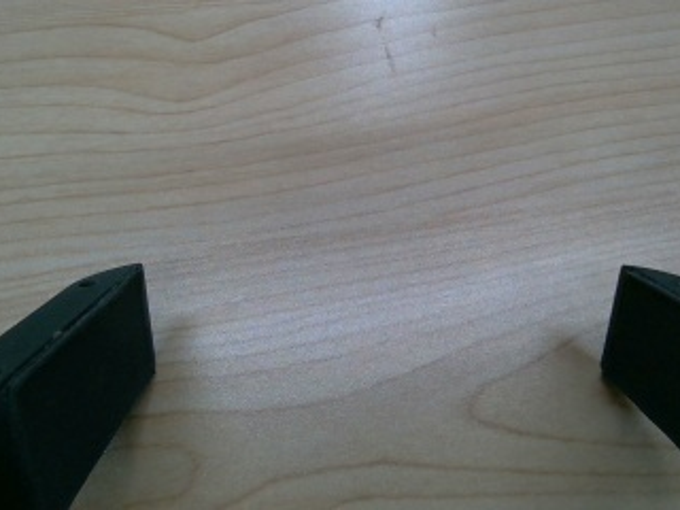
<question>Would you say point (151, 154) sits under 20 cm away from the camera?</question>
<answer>Yes.</answer>
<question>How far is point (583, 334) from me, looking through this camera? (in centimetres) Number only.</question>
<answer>10.1</answer>
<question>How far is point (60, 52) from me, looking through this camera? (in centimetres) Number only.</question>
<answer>13.7</answer>
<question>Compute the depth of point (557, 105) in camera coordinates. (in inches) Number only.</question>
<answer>5.1</answer>
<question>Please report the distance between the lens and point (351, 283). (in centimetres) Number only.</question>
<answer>10.6</answer>
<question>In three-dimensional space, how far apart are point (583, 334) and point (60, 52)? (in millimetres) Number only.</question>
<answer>163</answer>
